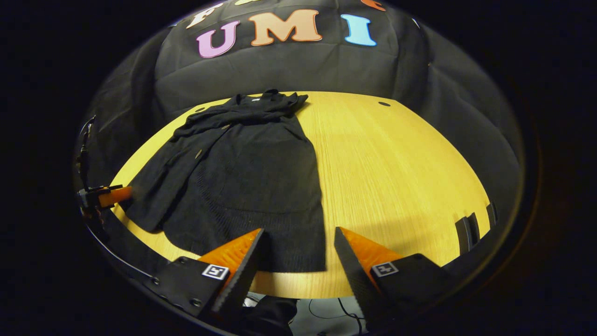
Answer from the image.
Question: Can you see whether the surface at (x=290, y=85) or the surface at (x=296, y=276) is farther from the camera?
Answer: the surface at (x=290, y=85)

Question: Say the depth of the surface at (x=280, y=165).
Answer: 229 millimeters

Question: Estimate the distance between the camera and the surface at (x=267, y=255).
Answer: 136 millimeters

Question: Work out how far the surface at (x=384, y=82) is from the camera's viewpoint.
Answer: 540 millimeters

